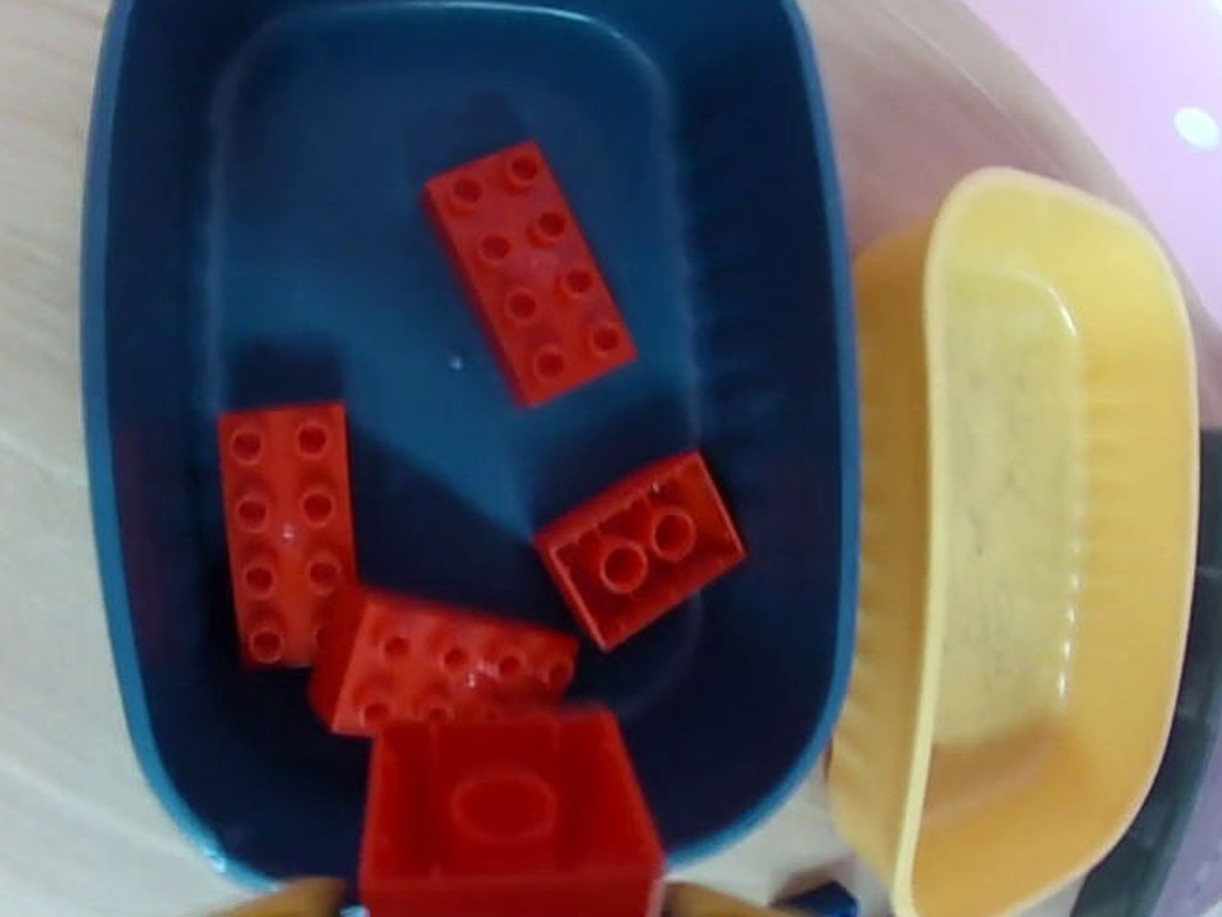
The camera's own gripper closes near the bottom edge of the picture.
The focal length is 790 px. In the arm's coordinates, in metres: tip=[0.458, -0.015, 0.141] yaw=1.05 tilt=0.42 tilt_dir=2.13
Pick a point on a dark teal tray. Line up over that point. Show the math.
Dark teal tray: at (106, 415)
Where the gripper would land: (514, 915)
Gap right in the image ≈ -0.064 m
Gap up in the image ≈ 0.065 m
Image right, in the arm's axes = (cos(yaw), sin(yaw)) = (cos(1.05), sin(1.05)) = (0.498, 0.867)
Image up, in the arm's axes = (-sin(yaw), cos(yaw)) = (-0.867, 0.498)
Move = gap right × image right + gap up × image up = -0.064 × (0.498, 0.867) + 0.065 × (-0.867, 0.498) = (-0.088, -0.023) m
Goal = tip + move = (0.458, -0.015) + (-0.088, -0.023) = (0.370, -0.038) m
Length of the move = √((-0.088)² + (-0.023)²) = 0.091 m
Lined up to begin with (within 0.02 m)? 0.091 ≥ 0.02, so no
